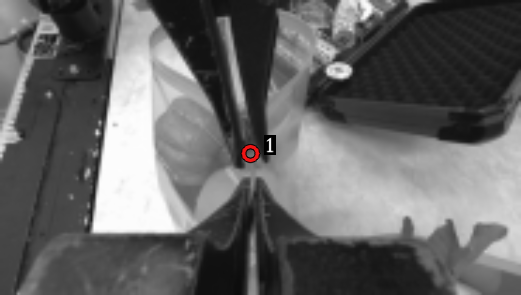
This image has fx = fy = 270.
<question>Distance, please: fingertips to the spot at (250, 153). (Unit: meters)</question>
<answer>0.031 m</answer>
